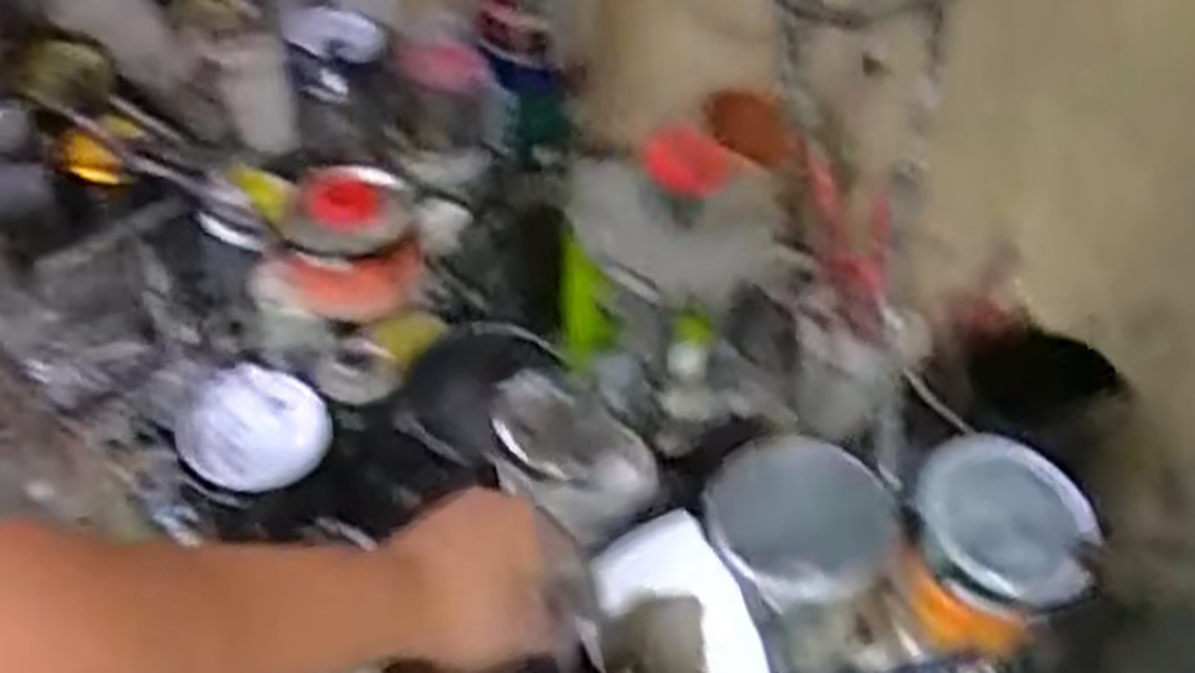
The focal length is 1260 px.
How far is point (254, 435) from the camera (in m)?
0.798
